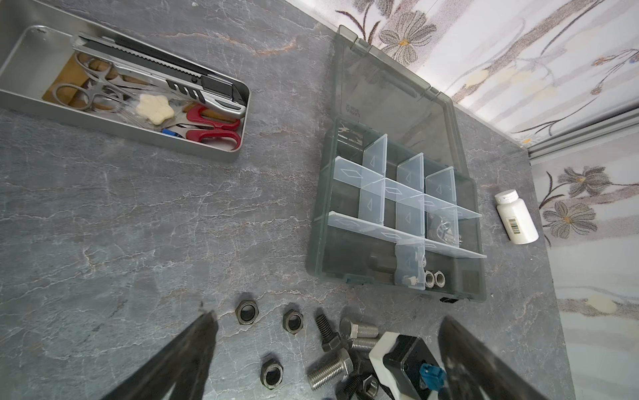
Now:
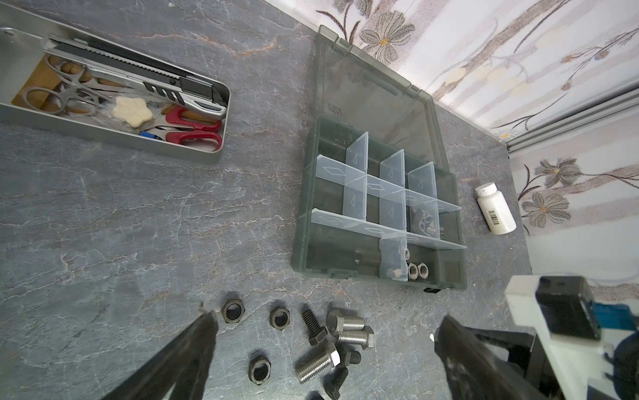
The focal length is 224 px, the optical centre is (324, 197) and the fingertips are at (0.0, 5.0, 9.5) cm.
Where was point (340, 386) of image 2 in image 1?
[352, 395]
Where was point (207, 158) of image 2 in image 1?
[225, 157]
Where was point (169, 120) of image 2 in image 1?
[189, 118]
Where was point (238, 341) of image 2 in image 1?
[251, 343]
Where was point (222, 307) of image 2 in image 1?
[236, 308]
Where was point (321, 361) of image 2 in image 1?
[334, 368]
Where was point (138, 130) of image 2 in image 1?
[160, 127]
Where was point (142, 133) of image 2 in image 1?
[163, 131]
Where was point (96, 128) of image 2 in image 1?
[120, 124]
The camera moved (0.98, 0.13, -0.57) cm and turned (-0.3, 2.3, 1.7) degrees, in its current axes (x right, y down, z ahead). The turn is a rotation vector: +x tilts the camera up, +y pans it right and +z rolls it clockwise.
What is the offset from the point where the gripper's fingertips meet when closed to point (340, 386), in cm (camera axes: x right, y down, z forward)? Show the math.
Same point in image 1: (352, 395)
Lens distortion: small
With the camera's turn undone = (352, 395) rotated by (0.3, -2.3, -1.7) degrees = (349, 391)
Shift in x = 349 - 340 = 9 px, too small to triangulate
Depth ≈ 26.4 cm
Right of the camera ≈ 1.8 cm
Down from the camera ≈ 20.9 cm
From the fingertips = (right, down, depth) - fingertips = (1.8, 20.9, 26.4) - (0.0, 5.0, 9.5) = (1.8, 15.9, 16.9) cm
If I closed now, would that point be between the fingertips? no
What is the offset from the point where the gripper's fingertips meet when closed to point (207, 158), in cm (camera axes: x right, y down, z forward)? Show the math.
Same point in image 1: (225, 157)
Lens distortion: small
With the camera's turn undone = (225, 157) rotated by (0.3, -2.3, -1.7) degrees = (213, 158)
Shift in x = 213 - 207 = 6 px, too small to triangulate
Depth ≈ 24.7 cm
Right of the camera ≈ -13.0 cm
Down from the camera ≈ -4.1 cm
From the fingertips = (right, down, depth) - fingertips = (-13.0, -4.1, 24.7) - (0.0, 5.0, 9.5) = (-13.0, -9.1, 15.2) cm
If I closed now, would that point be between the fingertips? no
